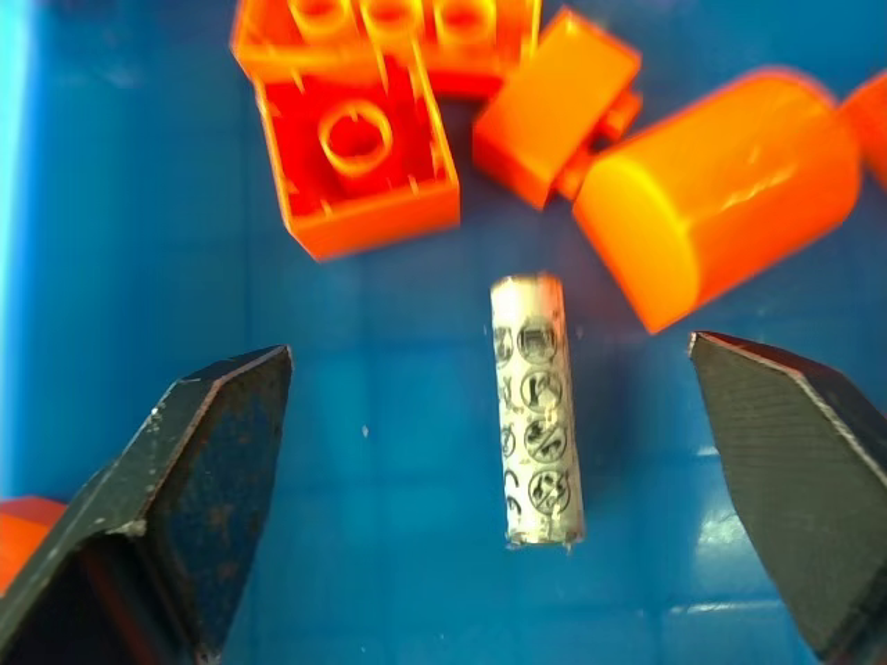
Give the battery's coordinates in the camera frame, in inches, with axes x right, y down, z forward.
(0.7, 0.7, 3.9)
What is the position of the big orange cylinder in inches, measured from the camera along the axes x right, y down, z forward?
(1.8, -0.9, 3.3)
